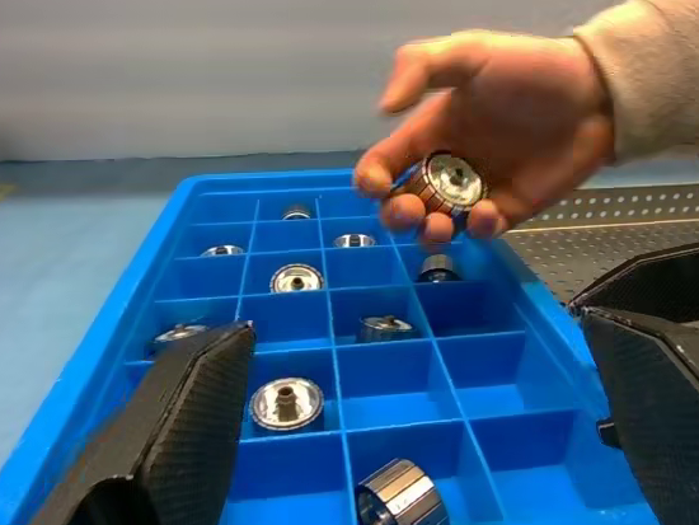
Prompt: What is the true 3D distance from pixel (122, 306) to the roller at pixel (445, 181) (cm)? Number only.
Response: 17.7

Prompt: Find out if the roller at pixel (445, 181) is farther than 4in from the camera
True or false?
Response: True

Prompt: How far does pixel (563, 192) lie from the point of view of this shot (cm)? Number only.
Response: 25.6

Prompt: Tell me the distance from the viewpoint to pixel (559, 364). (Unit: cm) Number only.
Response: 23.7

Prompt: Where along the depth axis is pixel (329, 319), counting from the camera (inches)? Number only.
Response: 11.7

